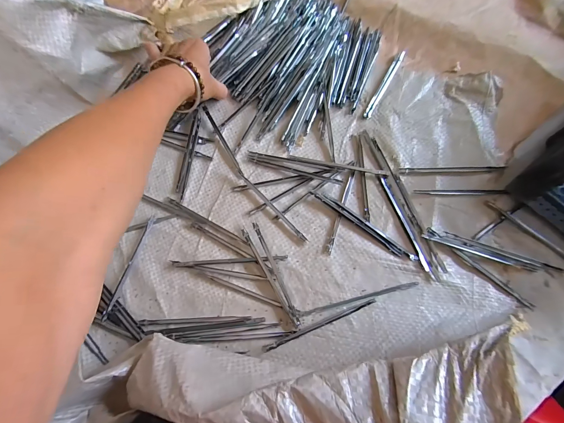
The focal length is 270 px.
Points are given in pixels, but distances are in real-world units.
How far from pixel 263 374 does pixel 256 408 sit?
6.8cm

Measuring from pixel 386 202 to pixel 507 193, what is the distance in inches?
5.87

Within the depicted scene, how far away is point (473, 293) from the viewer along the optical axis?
11.71 inches

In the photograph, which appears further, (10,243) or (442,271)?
(442,271)

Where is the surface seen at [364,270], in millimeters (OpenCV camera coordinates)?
(95, 68, 308)

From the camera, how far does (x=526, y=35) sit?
0.411 m

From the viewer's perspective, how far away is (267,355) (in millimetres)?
286

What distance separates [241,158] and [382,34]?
0.312 metres

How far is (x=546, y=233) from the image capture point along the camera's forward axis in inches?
12.31

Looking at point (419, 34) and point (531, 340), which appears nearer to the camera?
point (531, 340)

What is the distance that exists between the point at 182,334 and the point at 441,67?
0.504 meters

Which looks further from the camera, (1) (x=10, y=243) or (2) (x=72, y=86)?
(2) (x=72, y=86)

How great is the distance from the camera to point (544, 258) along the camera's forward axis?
305mm

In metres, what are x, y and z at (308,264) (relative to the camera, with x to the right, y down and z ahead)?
(0.031, 0.061, 0.314)

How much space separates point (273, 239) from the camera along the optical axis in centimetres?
32.8

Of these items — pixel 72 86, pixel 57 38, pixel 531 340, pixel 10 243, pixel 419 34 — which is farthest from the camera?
pixel 419 34

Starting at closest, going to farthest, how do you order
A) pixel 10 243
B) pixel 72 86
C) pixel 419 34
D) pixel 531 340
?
pixel 10 243, pixel 531 340, pixel 72 86, pixel 419 34

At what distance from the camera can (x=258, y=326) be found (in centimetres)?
29.2

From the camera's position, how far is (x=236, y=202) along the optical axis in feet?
1.131

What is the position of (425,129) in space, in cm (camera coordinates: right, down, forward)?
(19.6, -11.2, 36.8)

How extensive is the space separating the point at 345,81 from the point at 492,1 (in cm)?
31.2

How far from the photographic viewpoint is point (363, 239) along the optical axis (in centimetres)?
32.1

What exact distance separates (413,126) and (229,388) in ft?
1.225
